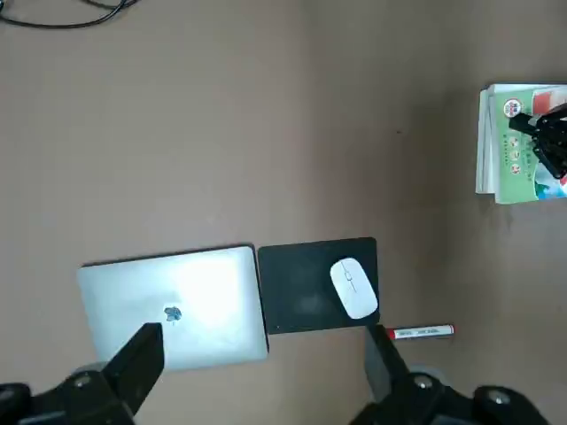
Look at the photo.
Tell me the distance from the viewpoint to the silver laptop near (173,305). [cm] I'd say 60.1 cm.
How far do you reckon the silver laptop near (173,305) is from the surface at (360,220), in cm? Around 35.9 cm, point to point.
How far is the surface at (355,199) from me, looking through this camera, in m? Roughly 0.591 m from the viewpoint.
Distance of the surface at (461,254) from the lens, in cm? About 61.1 cm.
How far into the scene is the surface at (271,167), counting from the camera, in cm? Approximately 57.9 cm.
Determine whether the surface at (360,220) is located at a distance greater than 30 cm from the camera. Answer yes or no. Yes.
